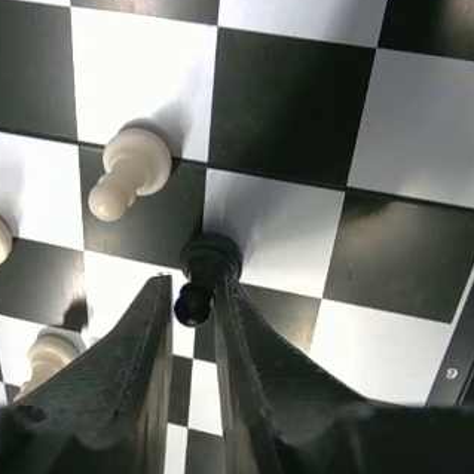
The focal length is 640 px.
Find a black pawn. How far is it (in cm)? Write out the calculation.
Location: (210, 253)
Endpoints: (204, 322), (214, 233)
Apparent span = sqrt((214 - 204)^2 + (322 - 233)^2) = 90 px
Actual span ≈ 2.2 cm
Depth = focal length * actual span / apparent span = 640 * 2.2 / 90 = 15.6 cm
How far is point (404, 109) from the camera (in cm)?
12.9
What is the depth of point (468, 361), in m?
0.160
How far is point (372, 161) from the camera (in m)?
0.137
